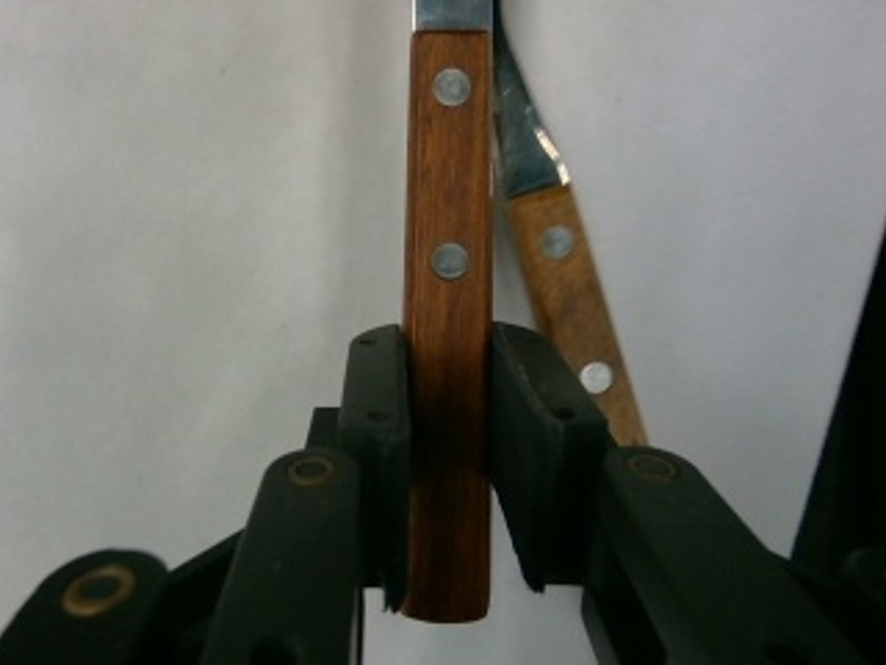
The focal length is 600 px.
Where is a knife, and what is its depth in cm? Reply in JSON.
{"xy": [574, 320], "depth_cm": 11.6}
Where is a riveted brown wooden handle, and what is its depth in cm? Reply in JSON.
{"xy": [447, 300], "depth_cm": 8.6}
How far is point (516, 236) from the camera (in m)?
0.120
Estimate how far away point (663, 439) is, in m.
0.125
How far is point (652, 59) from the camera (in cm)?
12.6
